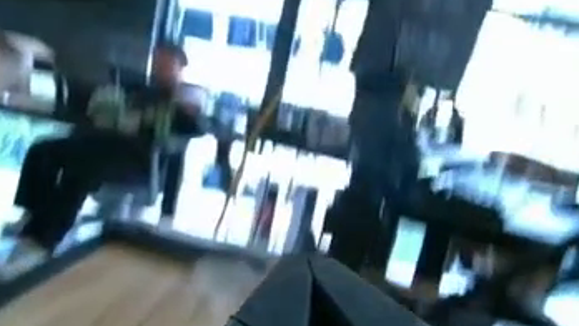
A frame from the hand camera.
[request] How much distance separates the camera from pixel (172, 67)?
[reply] Looking through the camera, pixel (172, 67) is about 9.2 feet away.
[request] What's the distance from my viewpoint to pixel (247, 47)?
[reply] The camera is separated from pixel (247, 47) by 10.7 feet.
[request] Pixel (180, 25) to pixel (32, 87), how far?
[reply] The Euclidean distance from pixel (180, 25) to pixel (32, 87) measures 3.4 feet.
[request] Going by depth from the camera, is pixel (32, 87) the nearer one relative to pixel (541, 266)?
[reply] No
